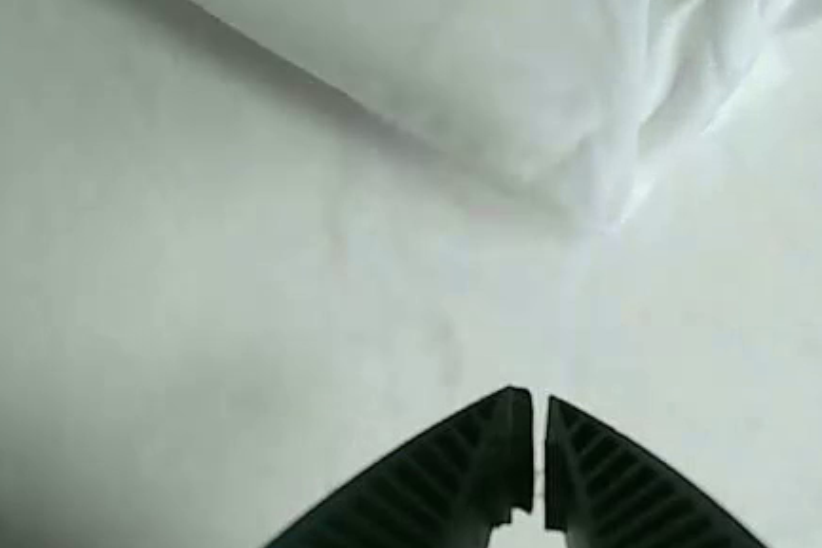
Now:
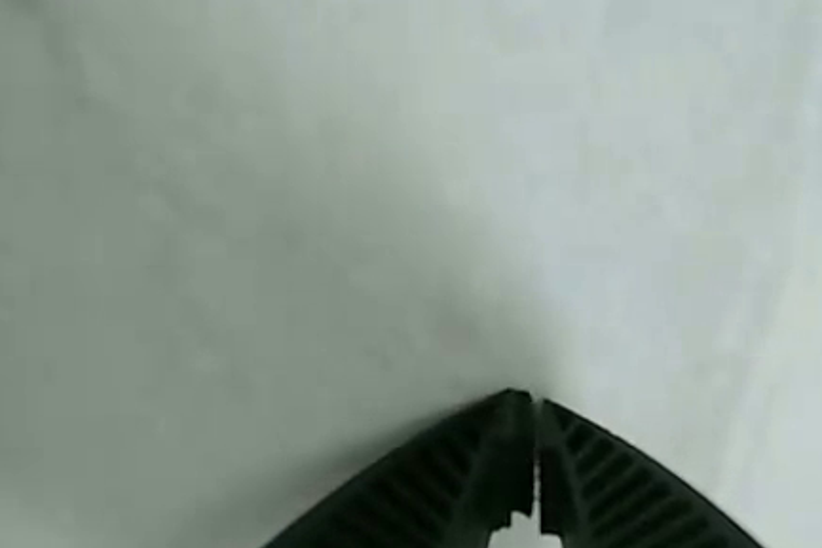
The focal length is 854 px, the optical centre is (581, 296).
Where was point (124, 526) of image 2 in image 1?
out of view
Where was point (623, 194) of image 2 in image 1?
hidden
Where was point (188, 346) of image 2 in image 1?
hidden
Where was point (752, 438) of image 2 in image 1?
out of view
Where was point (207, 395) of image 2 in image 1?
out of view
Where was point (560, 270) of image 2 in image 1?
hidden
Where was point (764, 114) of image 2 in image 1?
[813, 490]
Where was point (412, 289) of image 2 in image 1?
hidden
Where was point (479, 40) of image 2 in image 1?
[665, 412]
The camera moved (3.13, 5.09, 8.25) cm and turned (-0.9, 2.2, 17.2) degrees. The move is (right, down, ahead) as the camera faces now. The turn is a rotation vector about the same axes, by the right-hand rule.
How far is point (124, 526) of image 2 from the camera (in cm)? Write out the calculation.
Same point in image 1: out of view, so can't triangulate
Depth by eye: about 11.5 cm
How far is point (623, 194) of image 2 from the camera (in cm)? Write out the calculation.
Same point in image 1: hidden, so can't triangulate
Depth by eye: about 11.9 cm
